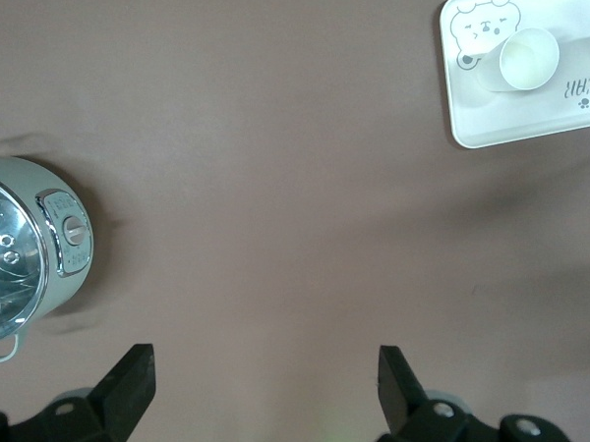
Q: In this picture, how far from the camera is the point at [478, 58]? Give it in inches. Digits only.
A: 22.3
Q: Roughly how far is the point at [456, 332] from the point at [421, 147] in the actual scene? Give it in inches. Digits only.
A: 12.5
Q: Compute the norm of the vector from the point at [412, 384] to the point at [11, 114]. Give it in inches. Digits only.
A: 26.9
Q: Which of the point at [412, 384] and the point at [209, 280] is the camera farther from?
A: point at [209, 280]
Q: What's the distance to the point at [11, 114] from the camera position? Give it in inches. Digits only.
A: 22.4
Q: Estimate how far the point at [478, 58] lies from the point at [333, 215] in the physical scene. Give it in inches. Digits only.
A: 12.5
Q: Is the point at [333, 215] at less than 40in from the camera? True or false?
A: True.
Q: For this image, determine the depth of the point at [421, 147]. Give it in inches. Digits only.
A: 23.3
